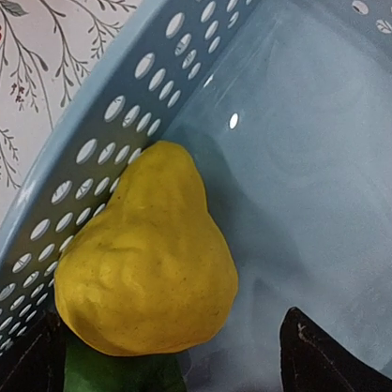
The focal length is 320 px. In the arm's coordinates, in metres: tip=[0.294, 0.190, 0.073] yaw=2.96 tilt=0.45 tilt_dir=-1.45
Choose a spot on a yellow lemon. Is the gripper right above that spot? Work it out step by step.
Yellow lemon: at (145, 261)
Where the gripper would land: (172, 324)
Gap right in the image ≈ -0.008 m
Gap up in the image ≈ 0.022 m
Image right, in the arm's axes = (cos(yaw), sin(yaw)) = (cos(2.96), sin(2.96)) = (-0.984, 0.181)
Image up, in the arm's axes = (-sin(yaw), cos(yaw)) = (-0.181, -0.984)
Move = gap right × image right + gap up × image up = -0.008 × (-0.984, 0.181) + 0.022 × (-0.181, -0.984) = (0.004, -0.023) m
Goal = tip + move = (0.294, 0.190) + (0.004, -0.023) = (0.298, 0.167) m
Length of the move = √(0.004² + (-0.023)²) = 0.023 m
Lined up (within 0.02 m)? 0.023 ≥ 0.02, so no
